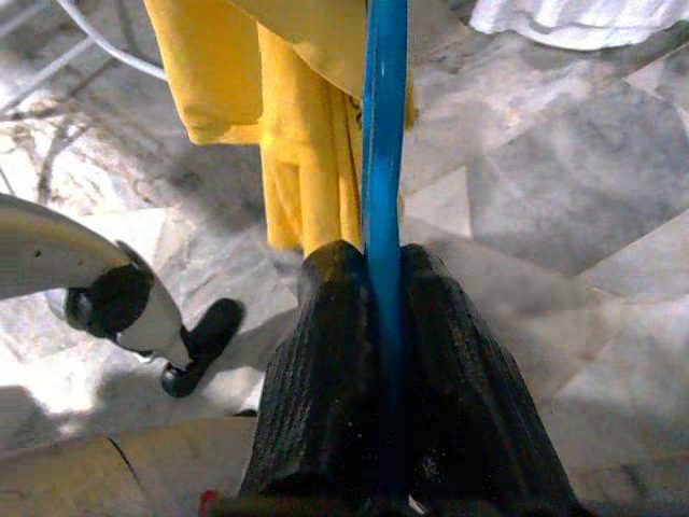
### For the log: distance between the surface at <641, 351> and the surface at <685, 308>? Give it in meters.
0.111m

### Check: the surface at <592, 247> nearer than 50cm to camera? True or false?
False

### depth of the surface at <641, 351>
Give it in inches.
27.7in

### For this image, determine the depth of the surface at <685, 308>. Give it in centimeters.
72.2cm

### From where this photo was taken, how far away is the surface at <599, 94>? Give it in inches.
35.2in

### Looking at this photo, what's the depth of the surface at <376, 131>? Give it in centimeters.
7.6cm

